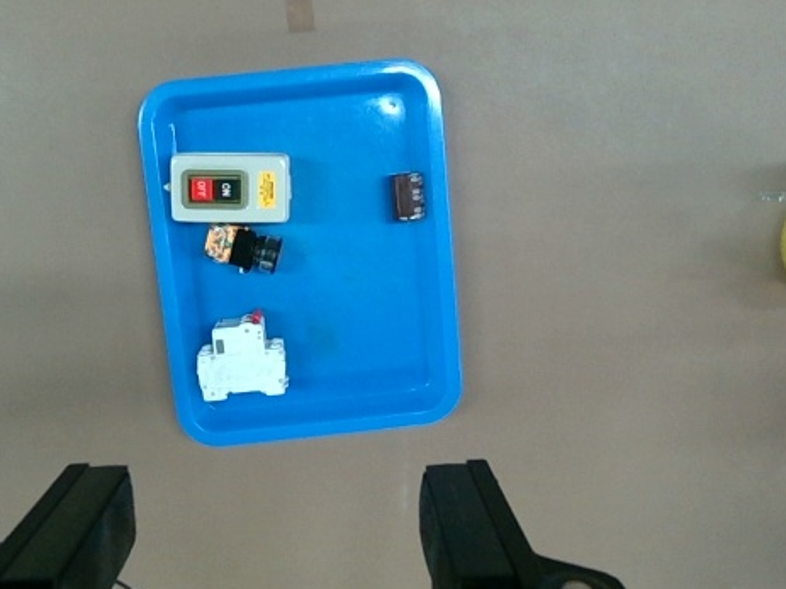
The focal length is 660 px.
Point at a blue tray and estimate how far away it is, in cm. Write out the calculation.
Location: (360, 294)
Edge pixels: (285, 71), (322, 434)
Span in pixels = √((322 − 285)² + (434 − 71)²) = 365 px
Actual span ≈ 32.8 cm
Distance from the camera = focal length × actual span ÷ span in pixels = 660 × 32.8 ÷ 365 = 59.3 cm
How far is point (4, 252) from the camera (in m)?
0.607
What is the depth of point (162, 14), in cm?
58.1
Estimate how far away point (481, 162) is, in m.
0.607
